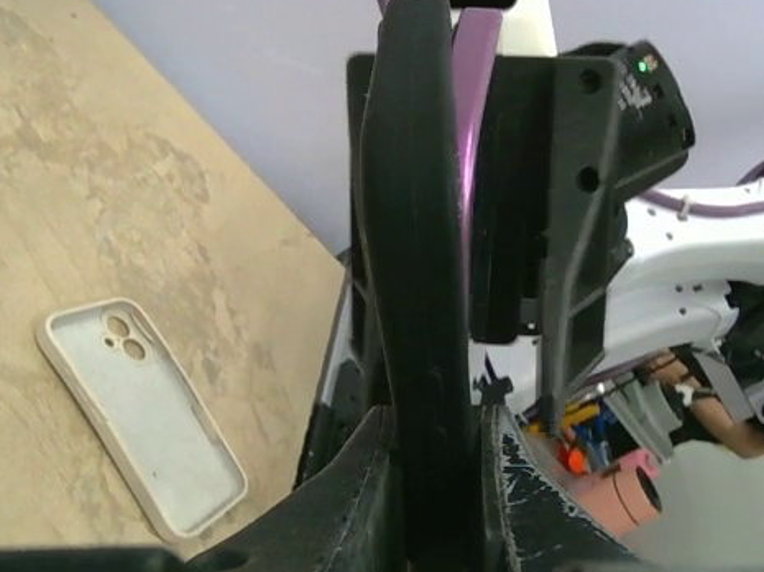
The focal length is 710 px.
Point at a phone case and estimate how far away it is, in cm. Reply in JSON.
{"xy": [102, 344], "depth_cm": 42.8}
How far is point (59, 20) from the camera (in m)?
0.568
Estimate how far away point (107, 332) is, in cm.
43.7
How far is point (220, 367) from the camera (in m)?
0.516
